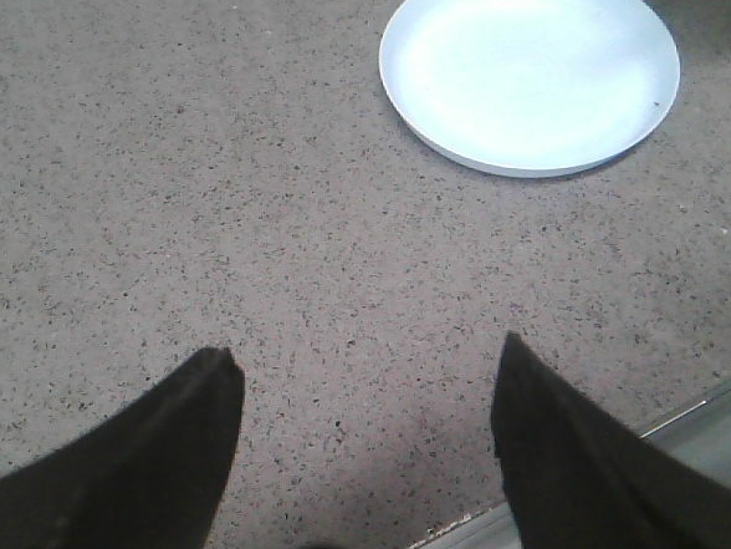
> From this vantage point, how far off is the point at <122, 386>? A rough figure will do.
The point at <122, 386> sits about 31cm away.
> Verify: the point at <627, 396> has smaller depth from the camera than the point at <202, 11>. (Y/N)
Y
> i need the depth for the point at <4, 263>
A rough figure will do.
Maybe 35cm.
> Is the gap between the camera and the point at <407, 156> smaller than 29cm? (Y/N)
N
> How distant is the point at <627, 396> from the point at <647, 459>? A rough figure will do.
Straight line: 24cm.
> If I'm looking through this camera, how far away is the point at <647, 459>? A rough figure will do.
8cm.
